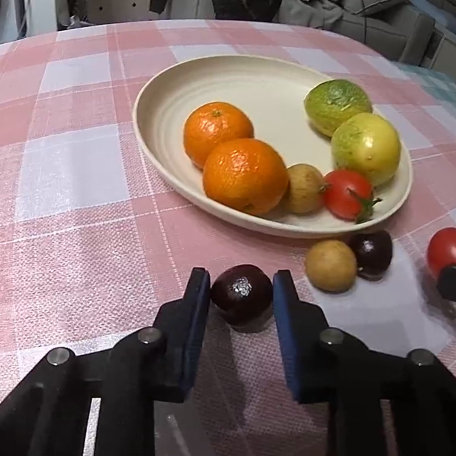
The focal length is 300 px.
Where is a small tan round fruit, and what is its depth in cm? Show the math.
Position in the image: (304, 188)
Edges: (303, 215), (307, 164)
Apparent size = √((307 - 303)² + (215 - 164)²) = 51 px
Real size ≈ 3.3 cm
Distance from the camera = focal length · real size / apparent size = 300 · 3.3 / 51 = 19.4 cm
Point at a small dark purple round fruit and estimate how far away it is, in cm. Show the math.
Position in the image: (241, 295)
Edges: (239, 264), (245, 326)
Apparent size = √((245 - 239)² + (326 - 264)²) = 62 px
Real size ≈ 3.0 cm
Distance from the camera = focal length · real size / apparent size = 300 · 3.0 / 62 = 14.5 cm
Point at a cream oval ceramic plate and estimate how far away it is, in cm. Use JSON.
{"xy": [169, 87], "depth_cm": 25.3}
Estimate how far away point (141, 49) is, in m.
0.350
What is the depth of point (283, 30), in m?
0.458
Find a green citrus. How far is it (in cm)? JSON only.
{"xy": [337, 104], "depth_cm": 23.7}
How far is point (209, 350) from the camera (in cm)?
14.1
